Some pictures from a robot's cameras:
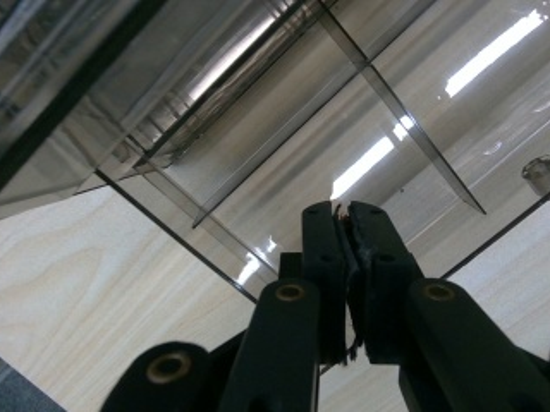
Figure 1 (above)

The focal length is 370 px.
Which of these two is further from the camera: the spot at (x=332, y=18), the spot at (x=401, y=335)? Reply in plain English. The spot at (x=332, y=18) is deeper.
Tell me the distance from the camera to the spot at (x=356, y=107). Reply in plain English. Close to 15.2 centimetres.
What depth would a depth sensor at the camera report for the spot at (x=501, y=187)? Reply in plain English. About 15.3 centimetres.
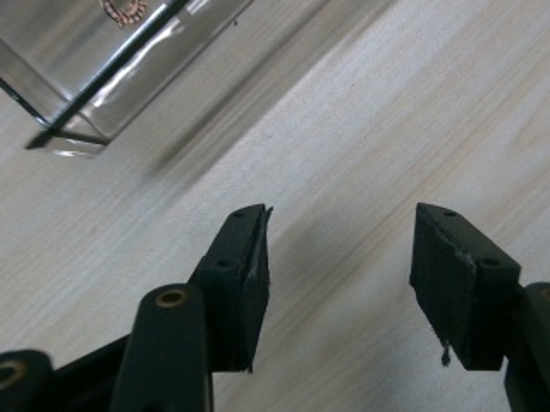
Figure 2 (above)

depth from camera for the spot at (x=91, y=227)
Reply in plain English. Estimated at 13.6 centimetres.
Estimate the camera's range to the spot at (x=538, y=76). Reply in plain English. About 12.1 centimetres from the camera.
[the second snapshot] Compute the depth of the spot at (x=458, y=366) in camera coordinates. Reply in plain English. I'd say 11.7 centimetres.
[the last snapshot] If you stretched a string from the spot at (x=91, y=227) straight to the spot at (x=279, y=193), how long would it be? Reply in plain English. Approximately 6.6 centimetres.
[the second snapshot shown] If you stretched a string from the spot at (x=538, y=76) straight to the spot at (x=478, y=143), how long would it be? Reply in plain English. Roughly 3.2 centimetres.
